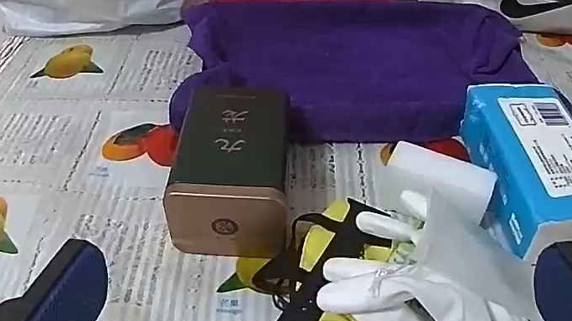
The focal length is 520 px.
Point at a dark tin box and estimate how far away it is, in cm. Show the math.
Location: (230, 175)
Opposite edges: (170, 172), (286, 172)
Size in the image = 286 - 170 = 116 px
Actual size ~ 7.8 cm
Distance from the camera = focal length * actual size / size in the image = 520 * 7.8 / 116 = 35.0 cm
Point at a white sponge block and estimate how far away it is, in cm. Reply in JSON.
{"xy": [435, 179], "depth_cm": 36.1}
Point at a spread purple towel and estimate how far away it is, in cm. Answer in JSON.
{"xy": [347, 74], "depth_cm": 54.0}
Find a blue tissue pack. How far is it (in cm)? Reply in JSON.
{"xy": [540, 170], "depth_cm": 35.7}
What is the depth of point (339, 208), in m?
0.361
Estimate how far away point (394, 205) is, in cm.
40.2
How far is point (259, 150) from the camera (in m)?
0.352
